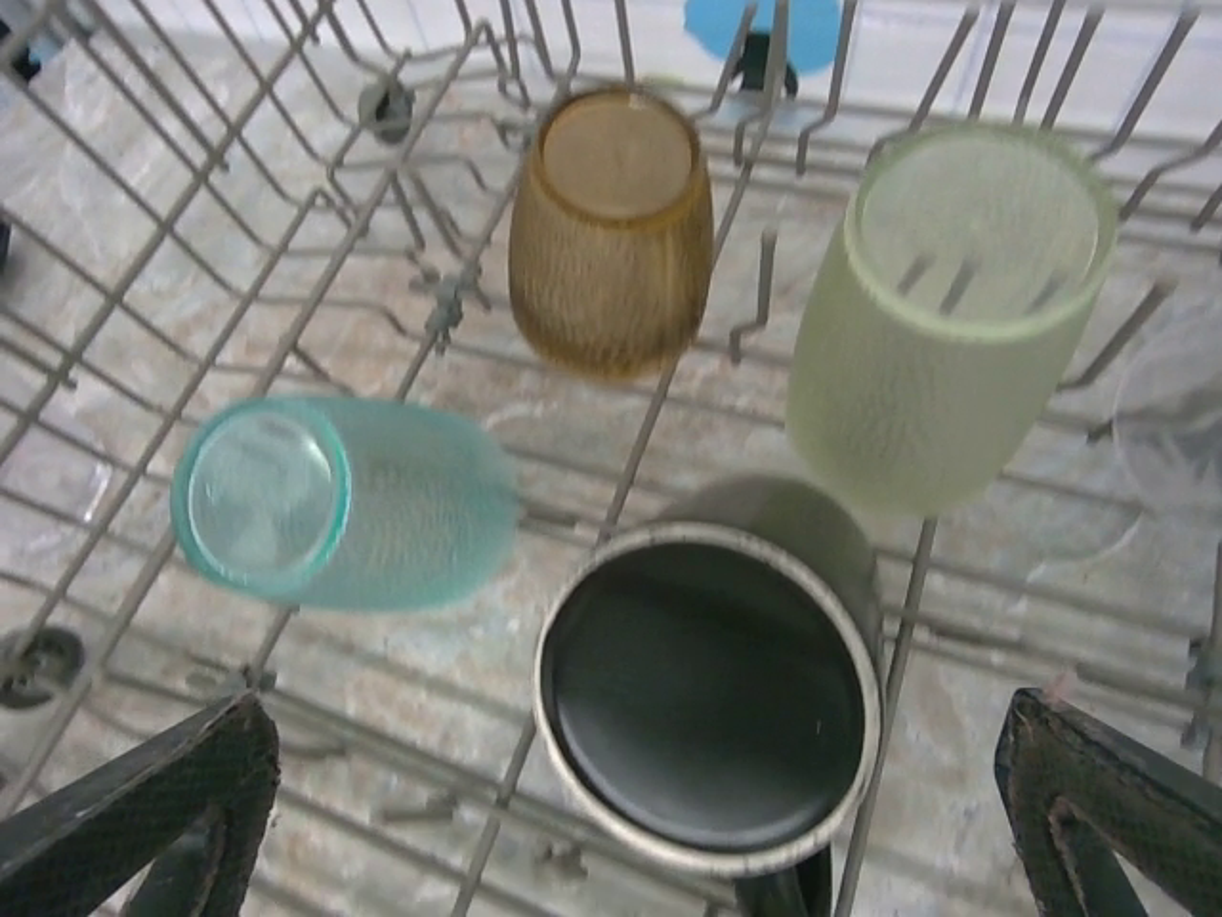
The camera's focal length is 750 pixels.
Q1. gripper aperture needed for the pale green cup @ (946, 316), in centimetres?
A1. 6.4 centimeters.

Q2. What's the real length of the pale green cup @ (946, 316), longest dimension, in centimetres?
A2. 12.1 centimeters.

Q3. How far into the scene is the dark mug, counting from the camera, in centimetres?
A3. 16.3 centimeters.

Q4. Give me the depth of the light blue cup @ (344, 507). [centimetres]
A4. 19.3 centimeters.

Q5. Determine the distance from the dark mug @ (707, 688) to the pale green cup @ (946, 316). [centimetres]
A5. 9.6 centimeters.

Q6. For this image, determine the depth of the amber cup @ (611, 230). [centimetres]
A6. 20.8 centimeters.

